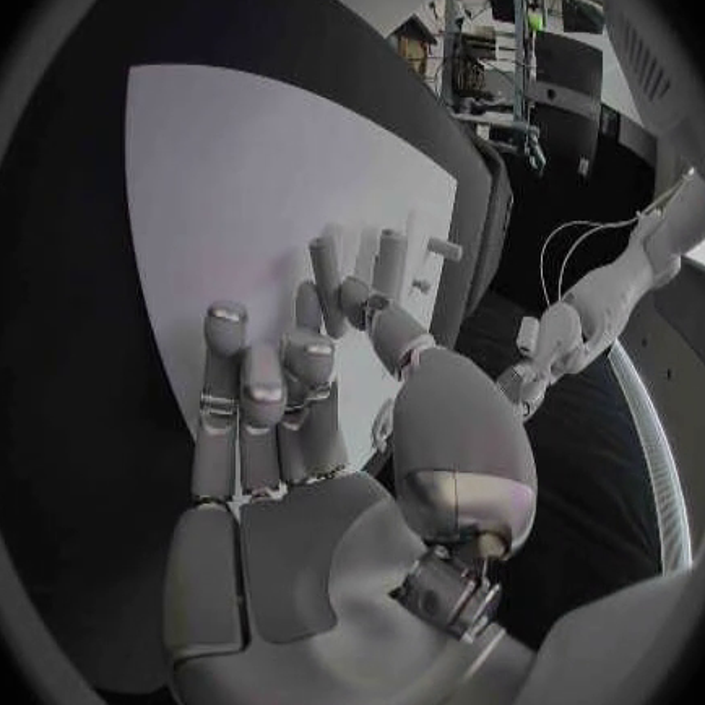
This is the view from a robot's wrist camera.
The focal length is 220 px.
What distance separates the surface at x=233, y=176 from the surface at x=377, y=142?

Somewhere around 113 millimetres.

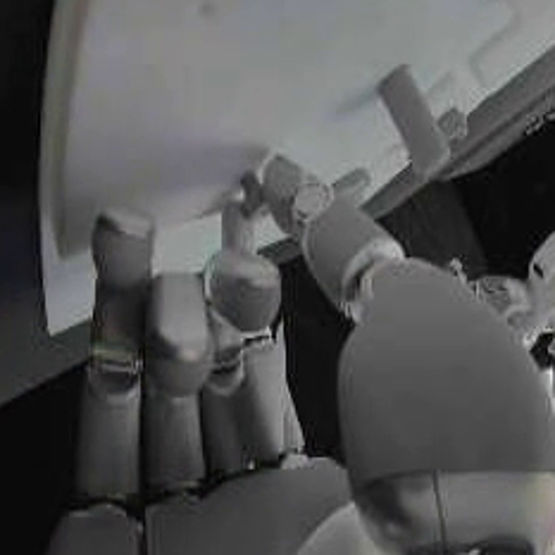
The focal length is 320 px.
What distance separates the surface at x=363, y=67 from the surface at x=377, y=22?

Somewhere around 24 millimetres.

